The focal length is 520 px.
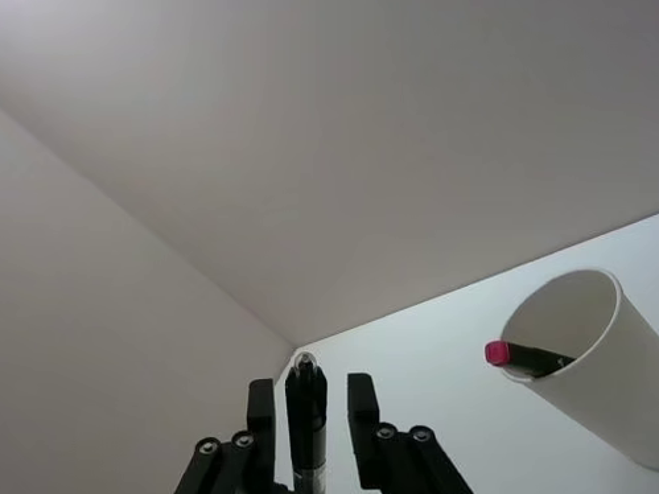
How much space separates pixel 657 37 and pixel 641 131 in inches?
3.61

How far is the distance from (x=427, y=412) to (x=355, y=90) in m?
0.388

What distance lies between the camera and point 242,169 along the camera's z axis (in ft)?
2.504

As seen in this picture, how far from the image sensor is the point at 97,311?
872 mm

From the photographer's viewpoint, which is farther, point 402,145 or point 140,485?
point 140,485

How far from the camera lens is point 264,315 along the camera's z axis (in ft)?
3.322

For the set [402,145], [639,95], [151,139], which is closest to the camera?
[639,95]

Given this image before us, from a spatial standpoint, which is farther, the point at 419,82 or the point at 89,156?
the point at 89,156

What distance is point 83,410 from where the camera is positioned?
810 mm

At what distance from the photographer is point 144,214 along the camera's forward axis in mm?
947

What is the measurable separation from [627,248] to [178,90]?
22.97 inches

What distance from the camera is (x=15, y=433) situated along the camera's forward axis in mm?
747

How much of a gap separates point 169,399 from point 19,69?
604mm

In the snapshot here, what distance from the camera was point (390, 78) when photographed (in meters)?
0.572

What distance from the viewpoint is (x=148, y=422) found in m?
0.860

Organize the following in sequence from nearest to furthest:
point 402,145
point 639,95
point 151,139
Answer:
point 639,95, point 402,145, point 151,139

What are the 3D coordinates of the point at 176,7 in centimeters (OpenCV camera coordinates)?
(-18.6, -29.1, 61.3)

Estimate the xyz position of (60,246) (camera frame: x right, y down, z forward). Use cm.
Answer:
(-46.7, -0.1, 87.3)

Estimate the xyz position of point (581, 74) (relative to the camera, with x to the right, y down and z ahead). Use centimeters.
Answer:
(23.6, -16.2, 49.4)

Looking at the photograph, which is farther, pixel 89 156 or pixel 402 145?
pixel 89 156

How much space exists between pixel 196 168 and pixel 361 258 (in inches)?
11.54

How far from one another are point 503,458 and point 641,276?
0.225 metres

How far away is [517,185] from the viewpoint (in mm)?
605
